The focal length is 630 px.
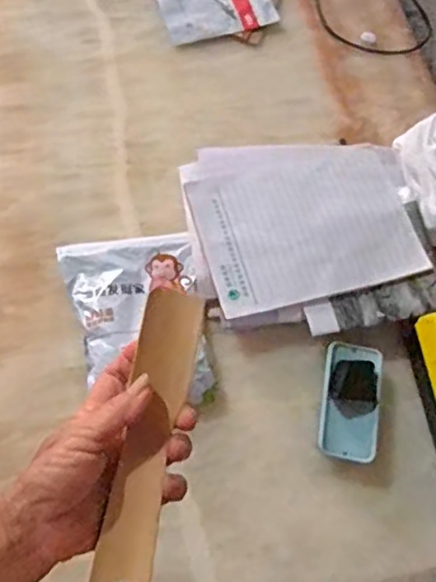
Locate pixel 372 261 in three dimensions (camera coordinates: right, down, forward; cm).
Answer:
(18.5, -3.7, 78.0)

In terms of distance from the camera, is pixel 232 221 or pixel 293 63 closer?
pixel 232 221

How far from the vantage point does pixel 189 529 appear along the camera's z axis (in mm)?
706

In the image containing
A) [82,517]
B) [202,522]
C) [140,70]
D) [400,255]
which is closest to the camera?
[82,517]

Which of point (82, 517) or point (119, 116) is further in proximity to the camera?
point (119, 116)

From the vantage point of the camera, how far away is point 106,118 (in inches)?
33.74

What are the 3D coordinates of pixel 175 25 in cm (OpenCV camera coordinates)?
(-6.2, -39.6, 91.7)

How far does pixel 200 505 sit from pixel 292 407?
153mm

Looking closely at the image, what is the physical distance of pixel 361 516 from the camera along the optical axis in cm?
72.6

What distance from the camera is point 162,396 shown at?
41.2 centimetres

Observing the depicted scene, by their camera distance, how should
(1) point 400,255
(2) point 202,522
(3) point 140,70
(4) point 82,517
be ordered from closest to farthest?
(4) point 82,517 < (2) point 202,522 < (1) point 400,255 < (3) point 140,70

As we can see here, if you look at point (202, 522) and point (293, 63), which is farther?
point (293, 63)

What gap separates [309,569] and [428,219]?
17.07 inches

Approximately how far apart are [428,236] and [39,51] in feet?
1.949

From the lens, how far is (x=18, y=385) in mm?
738

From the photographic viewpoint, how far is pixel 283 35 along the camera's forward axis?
0.936 meters

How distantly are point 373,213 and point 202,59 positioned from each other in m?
0.340

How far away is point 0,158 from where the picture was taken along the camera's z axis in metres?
0.825

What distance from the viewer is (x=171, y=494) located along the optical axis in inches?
16.03

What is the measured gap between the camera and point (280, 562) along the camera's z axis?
703 mm

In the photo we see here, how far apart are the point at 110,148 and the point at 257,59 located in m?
0.263

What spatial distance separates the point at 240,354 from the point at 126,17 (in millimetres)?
530

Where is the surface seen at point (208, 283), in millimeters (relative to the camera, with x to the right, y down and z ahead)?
(-12, -9, 774)
